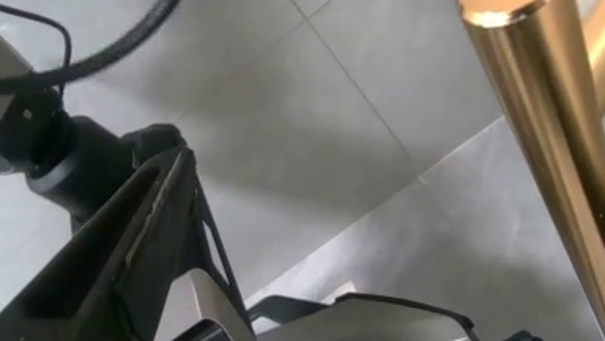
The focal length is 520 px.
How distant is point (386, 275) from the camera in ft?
2.891

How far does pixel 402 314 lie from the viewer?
1.905ft

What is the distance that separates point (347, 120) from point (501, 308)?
0.364 metres

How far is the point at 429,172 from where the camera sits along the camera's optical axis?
36.12 inches

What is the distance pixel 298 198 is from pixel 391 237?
0.185 meters

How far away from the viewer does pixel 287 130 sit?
0.769 m

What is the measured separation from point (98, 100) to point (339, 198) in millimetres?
413

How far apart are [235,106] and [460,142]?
1.329 ft

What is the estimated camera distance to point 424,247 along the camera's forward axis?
0.863 m

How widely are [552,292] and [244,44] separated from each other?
545 millimetres

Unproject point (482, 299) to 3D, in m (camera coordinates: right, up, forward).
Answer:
(0.274, -0.195, 0.754)

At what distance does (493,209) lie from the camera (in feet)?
2.677

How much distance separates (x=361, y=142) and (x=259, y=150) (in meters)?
0.168

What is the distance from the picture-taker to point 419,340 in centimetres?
55.1

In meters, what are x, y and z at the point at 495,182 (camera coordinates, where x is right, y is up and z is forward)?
(0.325, -0.020, 0.836)

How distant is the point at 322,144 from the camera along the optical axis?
806 mm

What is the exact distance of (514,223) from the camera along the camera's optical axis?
0.784 m

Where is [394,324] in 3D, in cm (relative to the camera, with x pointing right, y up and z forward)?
(10.5, -17.3, 57.0)
